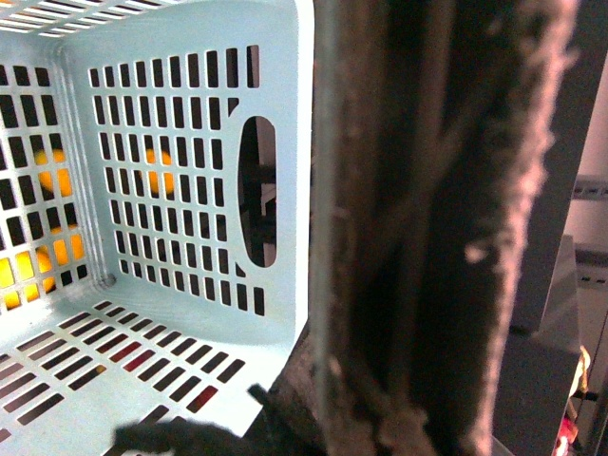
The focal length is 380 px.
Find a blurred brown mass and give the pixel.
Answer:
[428, 238]

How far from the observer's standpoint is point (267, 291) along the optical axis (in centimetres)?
29.1

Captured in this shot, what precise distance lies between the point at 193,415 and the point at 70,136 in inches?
9.61

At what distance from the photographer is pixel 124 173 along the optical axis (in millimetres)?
324

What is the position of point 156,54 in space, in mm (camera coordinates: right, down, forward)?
(-105, -127, 269)

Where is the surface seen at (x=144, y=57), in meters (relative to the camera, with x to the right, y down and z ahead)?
(-0.115, -0.127, 0.273)

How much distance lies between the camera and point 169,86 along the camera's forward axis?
0.902ft

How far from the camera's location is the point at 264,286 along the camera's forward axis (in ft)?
0.953

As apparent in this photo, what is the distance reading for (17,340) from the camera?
0.298 metres

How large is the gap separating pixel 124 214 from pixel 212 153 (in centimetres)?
11.4

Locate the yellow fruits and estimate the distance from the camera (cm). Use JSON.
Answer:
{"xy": [66, 183], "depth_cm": 32.1}

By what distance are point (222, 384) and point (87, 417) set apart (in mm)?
85

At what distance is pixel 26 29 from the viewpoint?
0.266 meters

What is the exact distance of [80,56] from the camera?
11.48 inches

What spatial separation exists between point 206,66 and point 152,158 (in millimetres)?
92

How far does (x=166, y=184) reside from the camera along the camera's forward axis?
1.013ft
